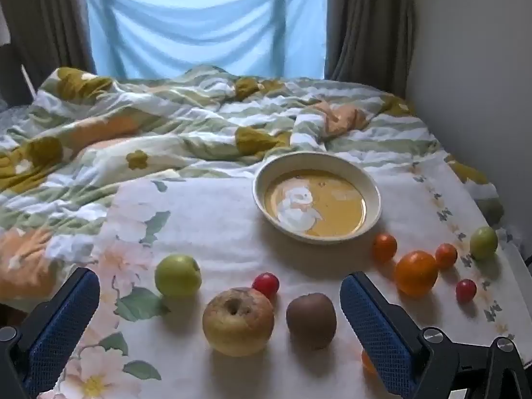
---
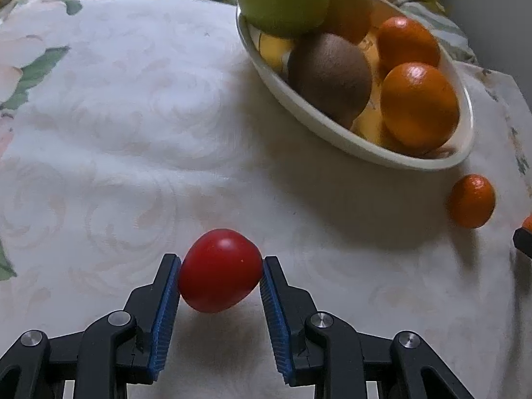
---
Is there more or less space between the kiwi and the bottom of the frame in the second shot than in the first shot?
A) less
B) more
B)
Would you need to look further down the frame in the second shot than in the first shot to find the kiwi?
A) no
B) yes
A)
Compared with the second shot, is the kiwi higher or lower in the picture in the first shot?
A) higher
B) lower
B)
